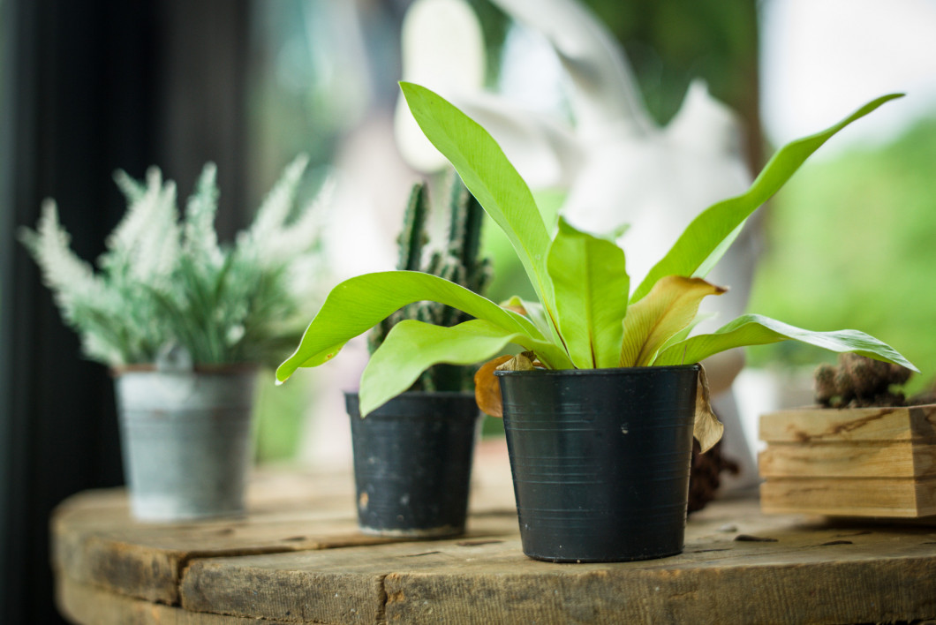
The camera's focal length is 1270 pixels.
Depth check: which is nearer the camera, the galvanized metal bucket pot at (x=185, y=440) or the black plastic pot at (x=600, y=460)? the black plastic pot
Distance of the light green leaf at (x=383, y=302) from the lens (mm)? 648 mm
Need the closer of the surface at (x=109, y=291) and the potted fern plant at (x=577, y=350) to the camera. the potted fern plant at (x=577, y=350)
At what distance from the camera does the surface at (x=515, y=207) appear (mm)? 659 mm
